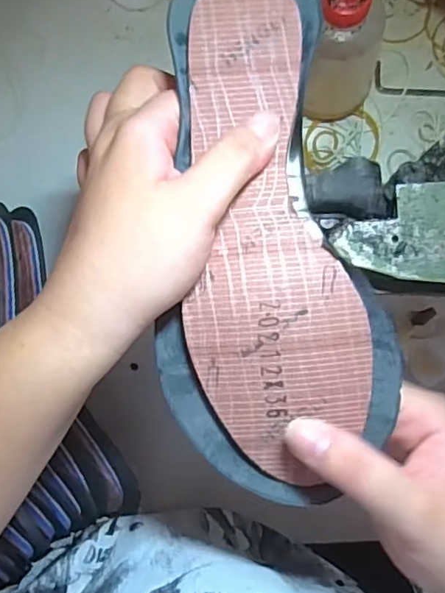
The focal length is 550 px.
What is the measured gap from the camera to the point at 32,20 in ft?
1.442

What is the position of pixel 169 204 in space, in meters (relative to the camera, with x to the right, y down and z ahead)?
(-0.021, -0.036, 0.213)

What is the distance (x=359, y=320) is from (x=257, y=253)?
5.1 cm

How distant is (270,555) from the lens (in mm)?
346

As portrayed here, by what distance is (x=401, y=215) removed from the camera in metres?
0.246

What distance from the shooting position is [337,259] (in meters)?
0.235

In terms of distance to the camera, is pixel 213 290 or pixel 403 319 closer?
pixel 213 290

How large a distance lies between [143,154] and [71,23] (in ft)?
0.952

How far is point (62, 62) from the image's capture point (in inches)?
17.43

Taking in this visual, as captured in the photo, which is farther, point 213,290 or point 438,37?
point 438,37

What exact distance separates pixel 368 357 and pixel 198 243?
89 millimetres

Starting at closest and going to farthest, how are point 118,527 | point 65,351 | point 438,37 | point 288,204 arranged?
point 65,351
point 288,204
point 118,527
point 438,37

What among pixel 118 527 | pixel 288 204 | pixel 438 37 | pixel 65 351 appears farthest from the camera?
pixel 438 37

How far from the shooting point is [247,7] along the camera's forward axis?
24.5 centimetres

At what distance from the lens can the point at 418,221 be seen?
9.64 inches

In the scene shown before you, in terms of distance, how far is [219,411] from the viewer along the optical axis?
0.248 m

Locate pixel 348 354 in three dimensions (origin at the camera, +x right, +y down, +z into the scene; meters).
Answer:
(0.054, 0.025, 0.239)

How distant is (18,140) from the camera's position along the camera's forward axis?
0.448 meters

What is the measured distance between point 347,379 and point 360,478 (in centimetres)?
4.0

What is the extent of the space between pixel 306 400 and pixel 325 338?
0.030 m

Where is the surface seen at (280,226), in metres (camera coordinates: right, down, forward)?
(0.025, -0.031, 0.238)

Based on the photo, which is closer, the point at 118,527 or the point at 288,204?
the point at 288,204

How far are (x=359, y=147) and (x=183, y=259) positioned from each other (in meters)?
0.264
